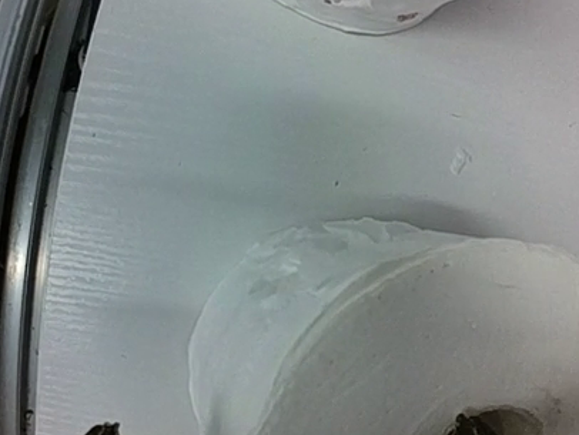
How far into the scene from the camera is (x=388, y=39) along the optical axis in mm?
198

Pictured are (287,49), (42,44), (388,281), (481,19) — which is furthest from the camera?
(481,19)

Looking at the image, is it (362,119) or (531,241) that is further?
(531,241)

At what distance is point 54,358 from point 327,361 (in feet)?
0.417

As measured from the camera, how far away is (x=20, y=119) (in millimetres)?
158

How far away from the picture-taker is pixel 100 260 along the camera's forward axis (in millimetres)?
168

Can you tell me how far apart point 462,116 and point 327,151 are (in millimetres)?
68

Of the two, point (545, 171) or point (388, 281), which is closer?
point (388, 281)

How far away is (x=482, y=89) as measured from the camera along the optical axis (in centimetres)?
21.1

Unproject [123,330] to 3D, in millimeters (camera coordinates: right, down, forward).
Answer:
(-61, 42, 171)

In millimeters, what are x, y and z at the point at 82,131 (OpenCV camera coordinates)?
(-76, -31, 166)

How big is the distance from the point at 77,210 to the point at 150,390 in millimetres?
72

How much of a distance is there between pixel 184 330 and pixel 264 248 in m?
0.043

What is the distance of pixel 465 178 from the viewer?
0.208 meters

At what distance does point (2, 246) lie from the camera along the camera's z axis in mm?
157

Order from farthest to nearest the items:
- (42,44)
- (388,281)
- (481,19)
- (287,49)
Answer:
1. (481,19)
2. (287,49)
3. (42,44)
4. (388,281)

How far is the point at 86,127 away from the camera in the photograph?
0.167 m

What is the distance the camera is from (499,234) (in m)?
0.203

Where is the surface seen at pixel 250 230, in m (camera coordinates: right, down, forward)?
(-0.015, 0.005, 0.183)

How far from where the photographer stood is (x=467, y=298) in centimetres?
9.0

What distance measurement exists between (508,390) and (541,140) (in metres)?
0.167

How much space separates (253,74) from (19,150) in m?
0.093

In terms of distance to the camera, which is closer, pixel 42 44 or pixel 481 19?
pixel 42 44
